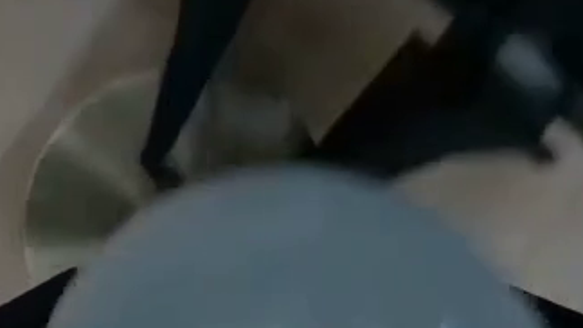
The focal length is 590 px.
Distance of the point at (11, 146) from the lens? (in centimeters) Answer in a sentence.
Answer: From the viewpoint of this photo, the point at (11, 146) is 17.0 centimeters away.
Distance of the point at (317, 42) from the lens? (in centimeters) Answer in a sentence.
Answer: From the viewpoint of this photo, the point at (317, 42) is 20.0 centimeters away.
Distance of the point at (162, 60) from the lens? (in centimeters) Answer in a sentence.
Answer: From the viewpoint of this photo, the point at (162, 60) is 18.3 centimeters away.
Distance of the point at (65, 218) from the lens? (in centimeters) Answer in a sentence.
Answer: From the viewpoint of this photo, the point at (65, 218) is 16.9 centimeters away.
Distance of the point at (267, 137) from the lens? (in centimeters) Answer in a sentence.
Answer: From the viewpoint of this photo, the point at (267, 137) is 18.8 centimeters away.
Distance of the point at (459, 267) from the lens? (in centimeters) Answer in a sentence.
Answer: From the viewpoint of this photo, the point at (459, 267) is 7.3 centimeters away.
